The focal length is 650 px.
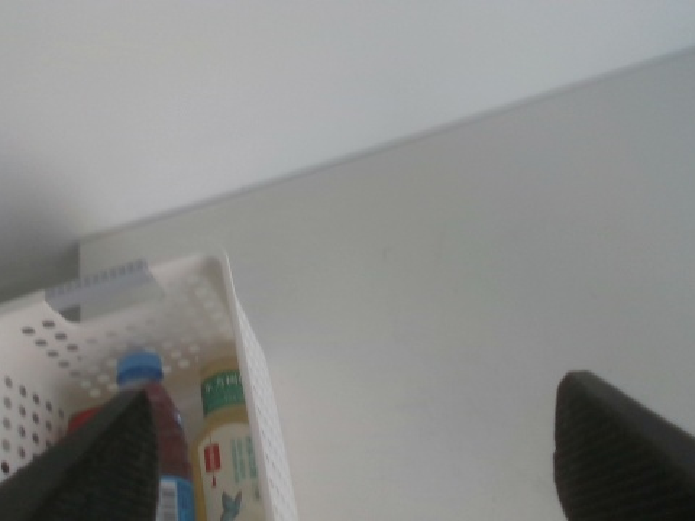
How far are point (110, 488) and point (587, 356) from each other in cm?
47.1

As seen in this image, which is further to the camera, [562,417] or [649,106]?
[649,106]

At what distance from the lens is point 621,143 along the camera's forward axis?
0.62 m

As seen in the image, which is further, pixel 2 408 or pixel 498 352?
pixel 498 352

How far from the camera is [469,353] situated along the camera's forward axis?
1.745 feet

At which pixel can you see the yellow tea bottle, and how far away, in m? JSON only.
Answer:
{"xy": [226, 456], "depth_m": 0.442}

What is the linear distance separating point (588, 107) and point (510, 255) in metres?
0.19

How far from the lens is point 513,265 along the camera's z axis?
570mm

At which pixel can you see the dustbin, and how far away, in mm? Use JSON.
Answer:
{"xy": [246, 361], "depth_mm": 396}

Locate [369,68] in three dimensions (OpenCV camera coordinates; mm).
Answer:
(19, -164, 562)

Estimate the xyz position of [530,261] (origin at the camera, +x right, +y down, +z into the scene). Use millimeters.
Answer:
(158, 1, 569)

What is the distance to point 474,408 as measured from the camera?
506 mm

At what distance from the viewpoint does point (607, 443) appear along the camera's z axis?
99 mm

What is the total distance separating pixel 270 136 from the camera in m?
0.60

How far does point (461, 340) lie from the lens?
54.0cm

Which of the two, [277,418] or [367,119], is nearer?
[277,418]

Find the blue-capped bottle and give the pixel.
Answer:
[174, 447]

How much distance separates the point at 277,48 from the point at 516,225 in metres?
0.26

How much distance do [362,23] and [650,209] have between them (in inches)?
11.60

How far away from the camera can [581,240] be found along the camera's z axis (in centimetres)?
57.1
